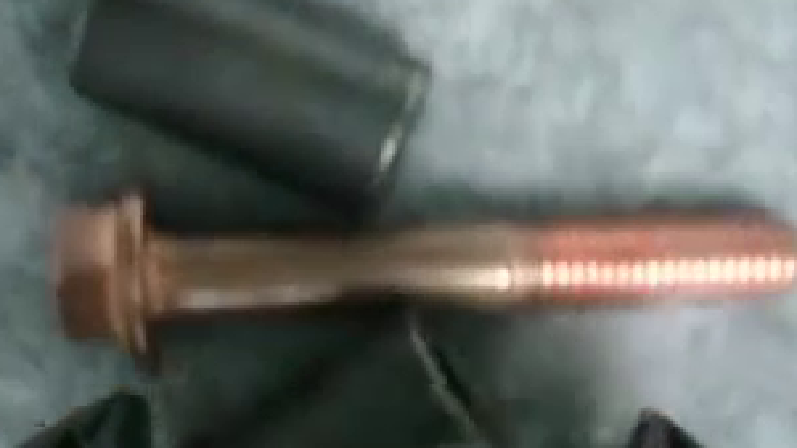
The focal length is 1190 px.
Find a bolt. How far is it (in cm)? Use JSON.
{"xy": [128, 279], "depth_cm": 11.8}
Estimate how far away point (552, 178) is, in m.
0.13
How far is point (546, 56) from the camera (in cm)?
12.8
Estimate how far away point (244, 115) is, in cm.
11.8
